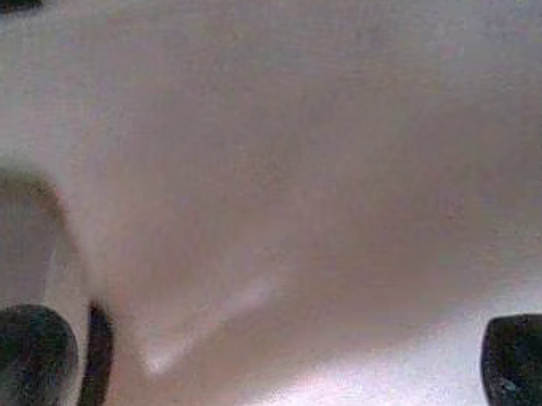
> How far into the scene is pixel [373, 386], counting from the camera (inches)? A rough figure will do. Number only.
22
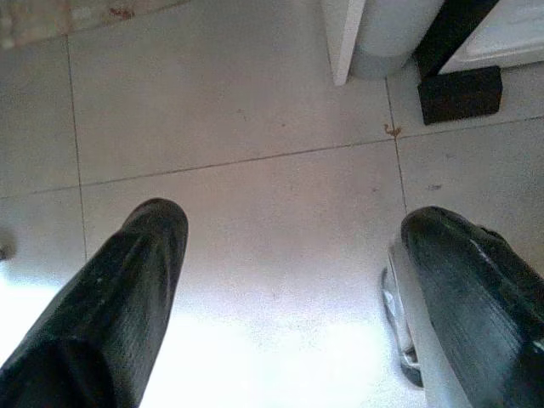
> How far into the scene is pixel [18, 240], counting from the camera (inches)? A rough figure will do. Number only.
27
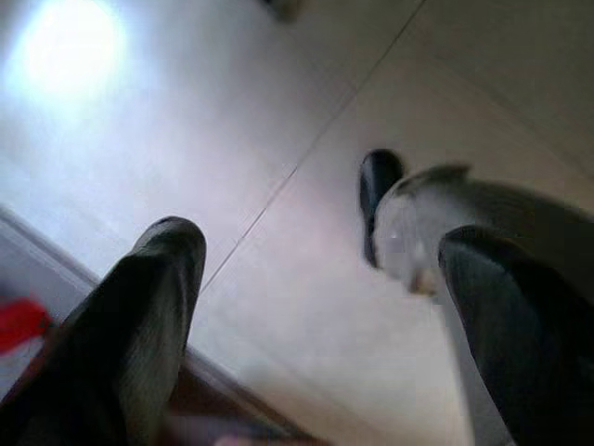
> How far into the scene is pixel [357, 157], counting from the camera (inches)? A rough figure will do. Number only.
24
